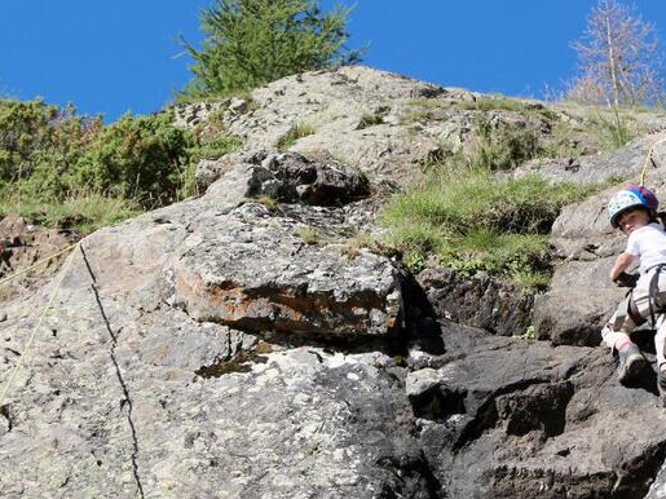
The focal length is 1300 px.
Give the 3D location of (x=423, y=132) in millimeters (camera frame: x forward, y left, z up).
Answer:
(15499, -1074, 1392)

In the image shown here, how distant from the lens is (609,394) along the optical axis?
28.9ft

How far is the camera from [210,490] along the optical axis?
26.7 feet

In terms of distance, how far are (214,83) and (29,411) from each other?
48.8 feet

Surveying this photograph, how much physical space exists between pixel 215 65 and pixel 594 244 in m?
13.8

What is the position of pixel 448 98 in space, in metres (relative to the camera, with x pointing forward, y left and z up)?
(17.63, -1.55, 2.04)

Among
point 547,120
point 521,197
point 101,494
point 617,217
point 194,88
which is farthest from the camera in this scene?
point 194,88

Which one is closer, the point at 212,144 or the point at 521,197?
the point at 521,197

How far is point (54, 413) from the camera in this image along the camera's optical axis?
8949 millimetres

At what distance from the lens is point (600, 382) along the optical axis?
8907mm

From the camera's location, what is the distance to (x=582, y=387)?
29.2 ft

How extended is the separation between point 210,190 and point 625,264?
435cm

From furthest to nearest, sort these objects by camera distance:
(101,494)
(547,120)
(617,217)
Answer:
(547,120) → (617,217) → (101,494)

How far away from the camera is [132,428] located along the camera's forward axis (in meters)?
8.82

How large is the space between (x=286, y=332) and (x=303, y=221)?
89.7 inches

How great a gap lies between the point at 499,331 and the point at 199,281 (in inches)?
91.2

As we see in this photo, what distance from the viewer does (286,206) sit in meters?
12.1

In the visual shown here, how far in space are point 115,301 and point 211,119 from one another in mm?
8620

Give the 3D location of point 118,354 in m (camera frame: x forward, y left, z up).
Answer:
(9.64, 1.60, -0.78)

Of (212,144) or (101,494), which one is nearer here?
(101,494)

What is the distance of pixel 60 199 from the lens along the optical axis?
1619cm

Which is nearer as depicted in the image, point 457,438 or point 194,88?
point 457,438

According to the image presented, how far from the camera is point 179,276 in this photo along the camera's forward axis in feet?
33.2
